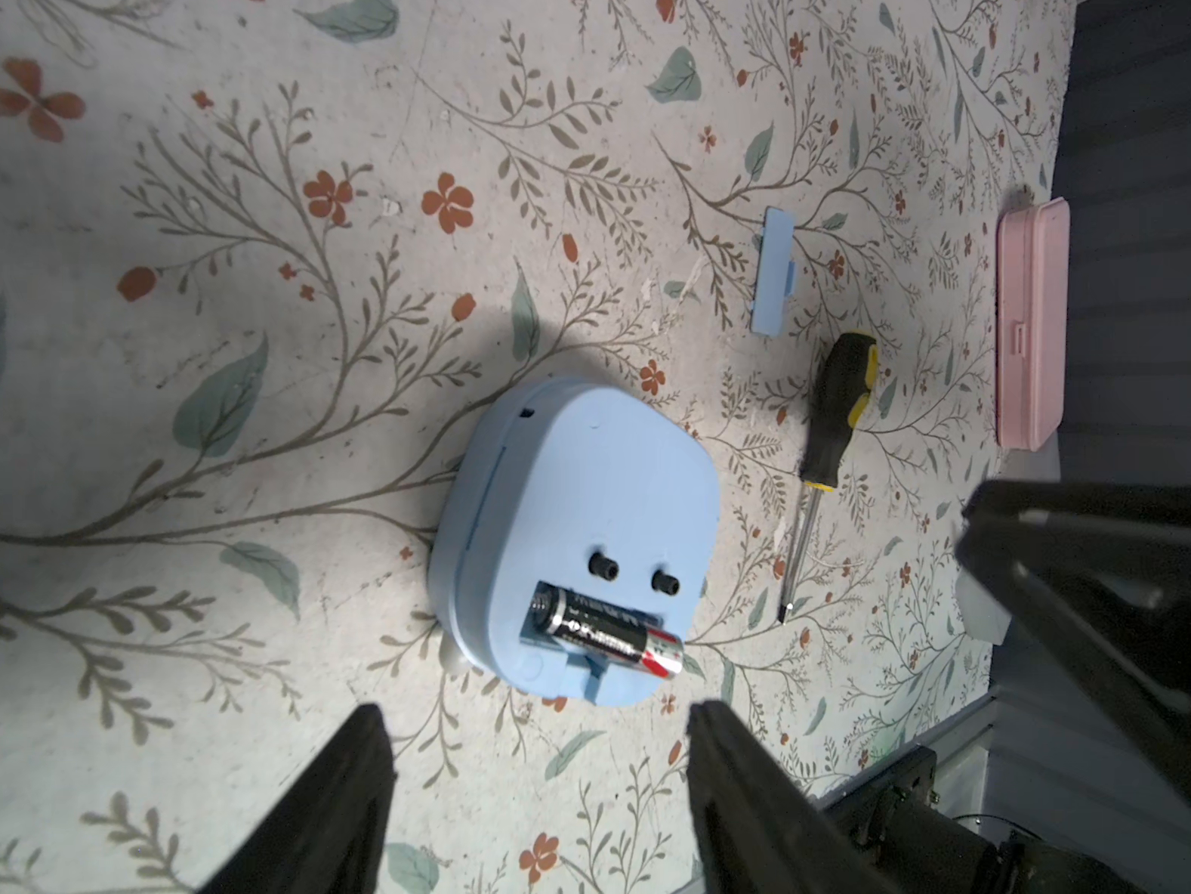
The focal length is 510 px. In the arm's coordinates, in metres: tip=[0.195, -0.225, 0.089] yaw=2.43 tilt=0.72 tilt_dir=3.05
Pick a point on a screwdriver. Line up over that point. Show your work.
Screwdriver: at (849, 369)
Going straight down, the gripper lands at: (393, 603)
Offset right in the image ~ 0.237 m
Offset up in the image ~ 0.073 m
Image right, in the arm's axes = (cos(yaw), sin(yaw)) = (cos(2.43), sin(2.43)) = (-0.757, 0.653)
Image up, in the arm's axes = (-sin(yaw), cos(yaw)) = (-0.653, -0.757)
Move = offset right * image right + offset up * image up = 0.237 * (-0.757, 0.653) + 0.073 * (-0.653, -0.757) = (-0.227, 0.100) m
Goal = tip + move = (0.195, -0.225) + (-0.227, 0.100) = (-0.032, -0.125) m
Distance to move = sqrt((-0.227)**2 + 0.100**2) = 0.248 m
Lined up before moving (within 0.02 m)? 0.248 >= 0.02, so no
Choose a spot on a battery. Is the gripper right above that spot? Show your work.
Battery: at (603, 627)
Going straight down, the gripper lands at: (393, 603)
Offset right in the image ~ 0.047 m
Offset up in the image ~ -0.004 m
Image right, in the arm's axes = (cos(yaw), sin(yaw)) = (cos(2.43), sin(2.43)) = (-0.757, 0.653)
Image up, in the arm's axes = (-sin(yaw), cos(yaw)) = (-0.653, -0.757)
Move = offset right * image right + offset up * image up = 0.047 * (-0.757, 0.653) + (-0.004) * (-0.653, -0.757) = (-0.033, 0.034) m
Goal = tip + move = (0.195, -0.225) + (-0.033, 0.034) = (0.162, -0.191) m
Distance to move = sqrt((-0.033)**2 + 0.034**2) = 0.047 m
Lined up (within 0.02 m)? 0.047 >= 0.02, so no
